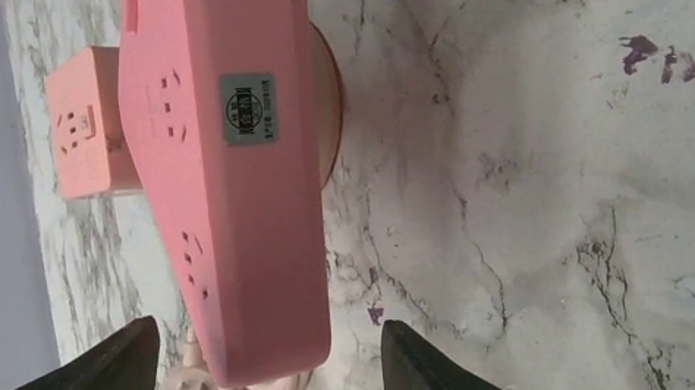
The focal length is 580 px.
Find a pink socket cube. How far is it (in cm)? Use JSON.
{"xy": [90, 148], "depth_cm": 24.3}
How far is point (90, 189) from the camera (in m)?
0.249
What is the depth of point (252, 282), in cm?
13.4
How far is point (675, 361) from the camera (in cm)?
16.1
